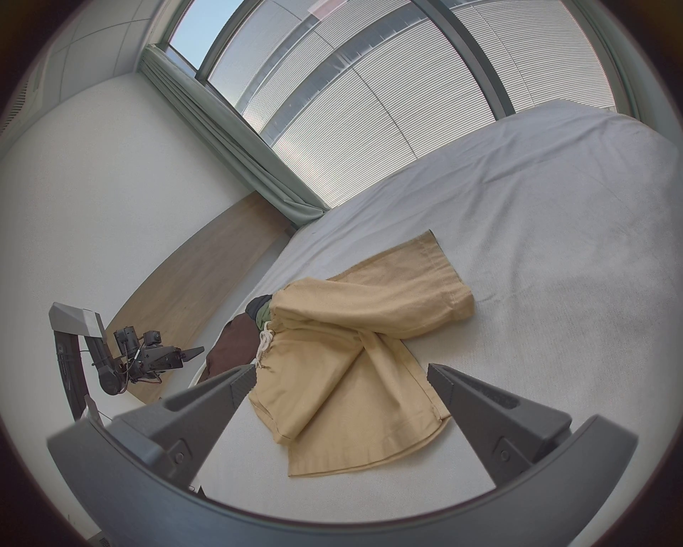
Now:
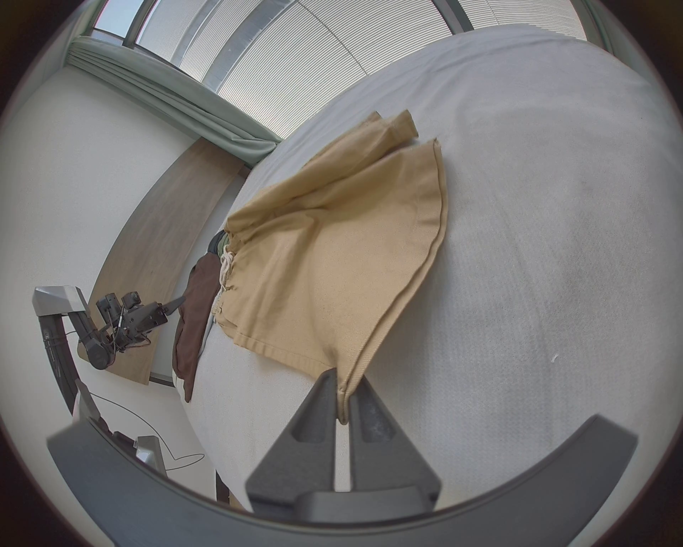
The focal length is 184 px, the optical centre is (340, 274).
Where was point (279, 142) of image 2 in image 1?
[326, 211]
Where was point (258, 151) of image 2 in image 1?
[306, 215]
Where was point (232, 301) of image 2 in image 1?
[268, 385]
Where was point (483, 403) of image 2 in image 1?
out of view
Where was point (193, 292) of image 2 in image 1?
[225, 350]
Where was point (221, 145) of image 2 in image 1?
[273, 203]
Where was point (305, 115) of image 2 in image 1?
[353, 189]
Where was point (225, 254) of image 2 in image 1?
[265, 332]
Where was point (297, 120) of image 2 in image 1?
[345, 192]
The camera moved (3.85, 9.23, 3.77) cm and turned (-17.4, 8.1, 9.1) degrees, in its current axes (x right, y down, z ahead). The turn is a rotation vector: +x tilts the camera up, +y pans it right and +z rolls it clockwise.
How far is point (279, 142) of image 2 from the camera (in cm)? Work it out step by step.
Same point in image 1: (326, 211)
Lens distortion: too large to triangulate
Estimated depth ≈ 104.8 cm
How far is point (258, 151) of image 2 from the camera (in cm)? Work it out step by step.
Same point in image 1: (306, 215)
Lens distortion: too large to triangulate
Estimated depth ≈ 100.9 cm
